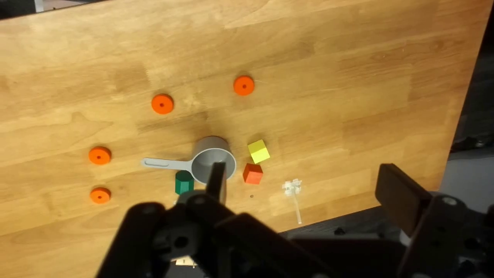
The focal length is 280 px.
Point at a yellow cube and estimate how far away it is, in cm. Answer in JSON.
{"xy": [257, 150], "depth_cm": 56.7}
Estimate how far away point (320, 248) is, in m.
0.091
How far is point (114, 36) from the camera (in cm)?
43.7
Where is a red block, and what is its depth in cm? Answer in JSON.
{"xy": [252, 172], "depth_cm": 59.0}
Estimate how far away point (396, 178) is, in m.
0.140
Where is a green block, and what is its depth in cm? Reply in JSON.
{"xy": [184, 180], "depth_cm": 56.1}
